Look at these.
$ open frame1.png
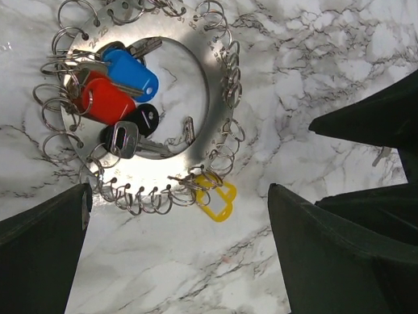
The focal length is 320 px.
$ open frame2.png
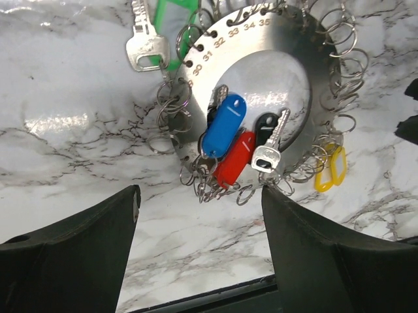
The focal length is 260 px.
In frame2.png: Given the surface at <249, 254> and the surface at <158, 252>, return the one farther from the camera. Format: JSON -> {"result": "surface at <249, 254>"}
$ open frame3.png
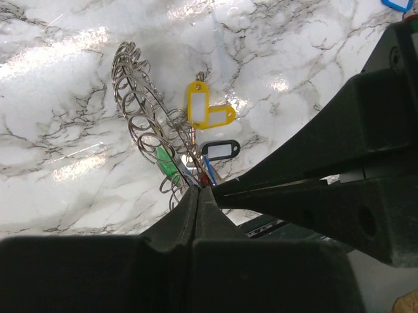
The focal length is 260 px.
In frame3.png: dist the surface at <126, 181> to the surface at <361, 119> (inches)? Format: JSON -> {"result_in": 10.1}
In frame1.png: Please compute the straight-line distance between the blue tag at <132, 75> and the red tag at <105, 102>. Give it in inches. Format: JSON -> {"result_in": 1.1}
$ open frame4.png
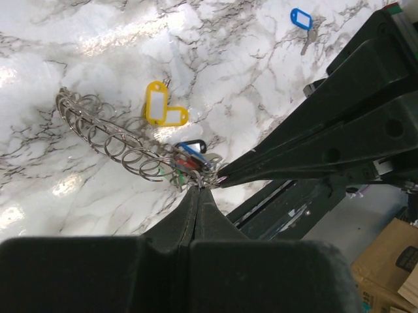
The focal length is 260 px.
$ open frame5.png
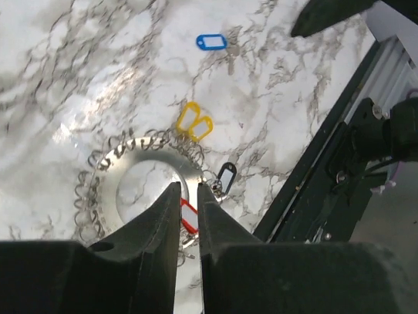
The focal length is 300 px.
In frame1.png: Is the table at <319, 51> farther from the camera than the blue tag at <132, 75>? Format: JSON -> {"result": true}
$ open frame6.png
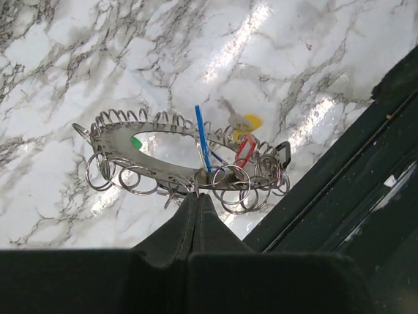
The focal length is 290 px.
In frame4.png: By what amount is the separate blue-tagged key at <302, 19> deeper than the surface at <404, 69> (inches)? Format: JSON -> {"result_in": 11.2}
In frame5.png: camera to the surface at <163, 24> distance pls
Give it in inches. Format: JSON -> {"result_in": 15.0}
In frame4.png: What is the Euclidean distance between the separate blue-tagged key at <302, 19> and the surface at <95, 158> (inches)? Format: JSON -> {"result_in": 14.1}
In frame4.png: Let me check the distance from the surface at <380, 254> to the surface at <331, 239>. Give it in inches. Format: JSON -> {"result_in": 7.0}
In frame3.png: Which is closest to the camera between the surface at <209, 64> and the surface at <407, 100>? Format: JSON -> {"result": "surface at <407, 100>"}
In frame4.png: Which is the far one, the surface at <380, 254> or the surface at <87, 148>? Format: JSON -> {"result": "surface at <380, 254>"}
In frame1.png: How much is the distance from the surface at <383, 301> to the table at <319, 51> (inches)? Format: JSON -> {"result_in": 12.6}
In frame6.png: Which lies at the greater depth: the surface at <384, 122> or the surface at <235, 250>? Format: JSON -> {"result": "surface at <384, 122>"}
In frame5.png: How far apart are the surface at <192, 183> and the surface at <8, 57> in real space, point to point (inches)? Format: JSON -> {"result_in": 9.2}
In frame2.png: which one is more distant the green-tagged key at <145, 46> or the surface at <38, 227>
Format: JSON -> {"result": "surface at <38, 227>"}
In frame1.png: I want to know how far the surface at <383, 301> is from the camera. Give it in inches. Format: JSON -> {"result_in": 2.5}
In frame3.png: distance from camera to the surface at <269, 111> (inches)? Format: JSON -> {"result_in": 12.0}
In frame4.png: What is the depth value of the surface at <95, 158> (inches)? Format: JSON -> {"result_in": 10.1}
